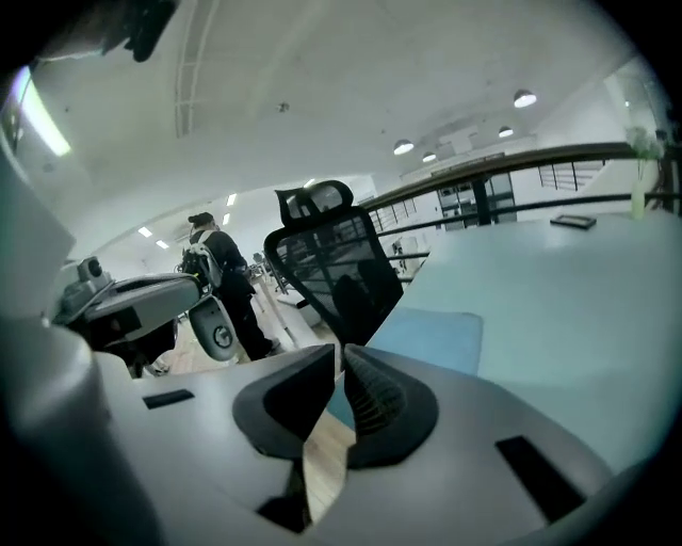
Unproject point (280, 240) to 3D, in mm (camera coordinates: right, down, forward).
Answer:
(-193, -87, 493)

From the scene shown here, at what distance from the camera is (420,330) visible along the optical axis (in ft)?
0.80

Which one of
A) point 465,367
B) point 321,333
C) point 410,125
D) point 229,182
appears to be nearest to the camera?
point 465,367

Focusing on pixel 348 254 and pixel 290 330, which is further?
pixel 290 330

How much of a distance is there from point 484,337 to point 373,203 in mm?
902

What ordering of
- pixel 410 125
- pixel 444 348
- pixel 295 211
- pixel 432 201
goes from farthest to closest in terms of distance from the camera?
pixel 432 201
pixel 410 125
pixel 295 211
pixel 444 348

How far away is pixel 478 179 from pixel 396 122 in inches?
177.49

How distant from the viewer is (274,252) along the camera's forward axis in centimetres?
47.3

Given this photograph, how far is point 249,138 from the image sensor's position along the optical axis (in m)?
2.08

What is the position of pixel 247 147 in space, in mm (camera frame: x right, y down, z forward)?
(-1617, -2070, 2183)

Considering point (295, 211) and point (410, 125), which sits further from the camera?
point (410, 125)

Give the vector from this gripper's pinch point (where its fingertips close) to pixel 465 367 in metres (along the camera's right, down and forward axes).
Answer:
(0.156, 0.068, 0.043)

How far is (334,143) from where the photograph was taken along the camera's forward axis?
315.0 cm

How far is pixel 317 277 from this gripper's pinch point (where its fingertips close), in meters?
0.44

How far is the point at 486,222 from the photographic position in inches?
23.72

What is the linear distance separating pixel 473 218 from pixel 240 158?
3314 mm

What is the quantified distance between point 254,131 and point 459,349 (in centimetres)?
345.5

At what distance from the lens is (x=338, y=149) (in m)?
3.36

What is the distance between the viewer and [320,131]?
2.73 meters

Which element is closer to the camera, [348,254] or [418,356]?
[418,356]

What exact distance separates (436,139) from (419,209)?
274.0 centimetres

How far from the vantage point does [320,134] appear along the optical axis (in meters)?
2.79

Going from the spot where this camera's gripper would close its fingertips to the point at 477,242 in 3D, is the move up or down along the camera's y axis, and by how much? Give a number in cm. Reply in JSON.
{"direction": "up", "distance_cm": 13.7}

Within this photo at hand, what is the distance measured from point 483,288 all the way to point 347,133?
422.6cm

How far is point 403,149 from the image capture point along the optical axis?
3287 millimetres

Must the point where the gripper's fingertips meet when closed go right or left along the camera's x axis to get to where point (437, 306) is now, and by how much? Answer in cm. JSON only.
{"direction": "right", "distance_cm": 18.9}

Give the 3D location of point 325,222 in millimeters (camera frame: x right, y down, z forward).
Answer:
(-63, -178, 620)
